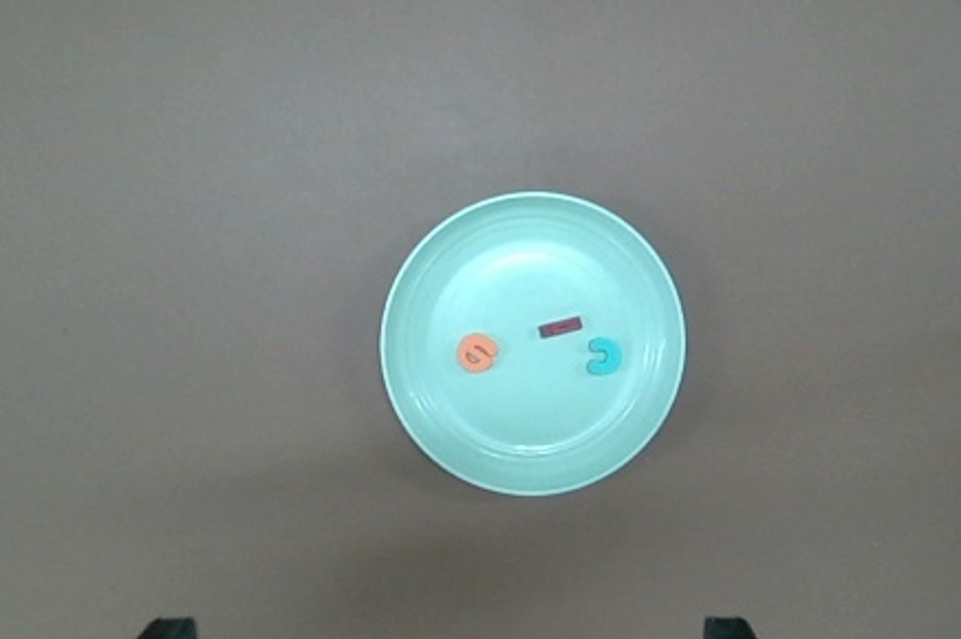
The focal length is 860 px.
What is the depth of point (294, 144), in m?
0.56
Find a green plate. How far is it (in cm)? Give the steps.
Location: (541, 419)
Opposite edges: (424, 451), (639, 236)
Size in the image = √((639 − 424)² + (451 − 236)²) = 304 px
Real size ≈ 19.7 cm
Depth = focal length × real size ÷ size in the image = 860 × 19.7 ÷ 304 = 55.7 cm
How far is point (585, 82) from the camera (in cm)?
57.0
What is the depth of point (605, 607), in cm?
59.3
